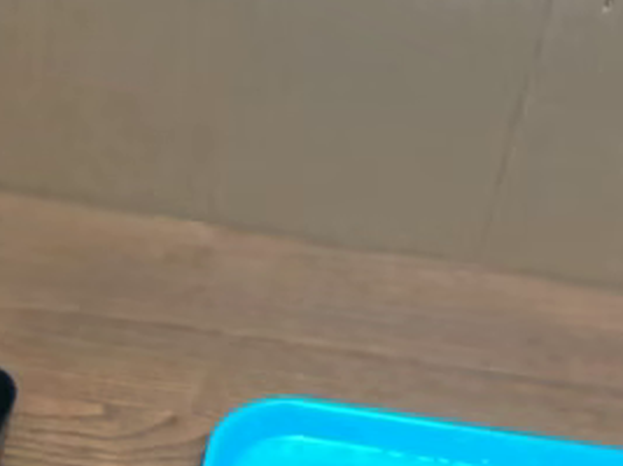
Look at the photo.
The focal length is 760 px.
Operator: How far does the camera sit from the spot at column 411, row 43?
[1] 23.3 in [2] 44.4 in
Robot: 1
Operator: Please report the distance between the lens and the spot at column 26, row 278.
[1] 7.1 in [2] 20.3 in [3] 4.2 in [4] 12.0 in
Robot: 2
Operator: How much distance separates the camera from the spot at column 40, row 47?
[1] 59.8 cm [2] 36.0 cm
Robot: 1
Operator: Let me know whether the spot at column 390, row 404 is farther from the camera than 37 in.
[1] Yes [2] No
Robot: 2
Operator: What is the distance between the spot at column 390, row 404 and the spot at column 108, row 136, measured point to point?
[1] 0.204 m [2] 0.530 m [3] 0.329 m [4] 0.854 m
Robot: 3
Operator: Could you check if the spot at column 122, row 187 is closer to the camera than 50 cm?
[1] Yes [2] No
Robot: 2
